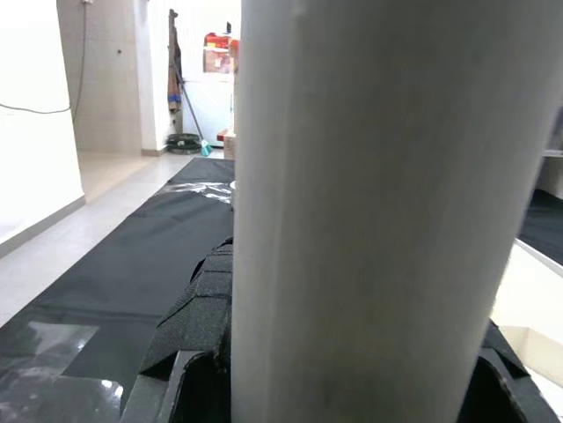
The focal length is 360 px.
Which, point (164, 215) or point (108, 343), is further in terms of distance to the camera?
point (164, 215)

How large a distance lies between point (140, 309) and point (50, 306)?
0.081 m

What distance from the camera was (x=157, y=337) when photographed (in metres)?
0.064

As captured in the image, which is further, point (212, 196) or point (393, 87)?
point (212, 196)

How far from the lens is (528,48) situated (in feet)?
0.158

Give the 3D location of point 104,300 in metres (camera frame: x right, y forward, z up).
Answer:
(-0.169, 0.338, -0.087)

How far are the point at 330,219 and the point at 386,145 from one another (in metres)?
0.013

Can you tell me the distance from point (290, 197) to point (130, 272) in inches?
14.78

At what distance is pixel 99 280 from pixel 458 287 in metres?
0.383

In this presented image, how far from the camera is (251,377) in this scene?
59 millimetres

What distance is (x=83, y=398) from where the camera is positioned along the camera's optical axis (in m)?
0.239

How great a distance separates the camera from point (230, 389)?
63 millimetres

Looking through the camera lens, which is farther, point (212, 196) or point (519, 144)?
point (212, 196)

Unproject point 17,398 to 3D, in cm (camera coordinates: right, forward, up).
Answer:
(-17.5, 23.6, -12.5)

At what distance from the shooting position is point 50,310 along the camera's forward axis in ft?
1.043

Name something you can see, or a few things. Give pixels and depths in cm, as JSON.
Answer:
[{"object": "leg", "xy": [369, 221], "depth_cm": 5.3}]

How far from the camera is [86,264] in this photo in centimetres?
39.3

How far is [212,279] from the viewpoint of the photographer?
75 millimetres
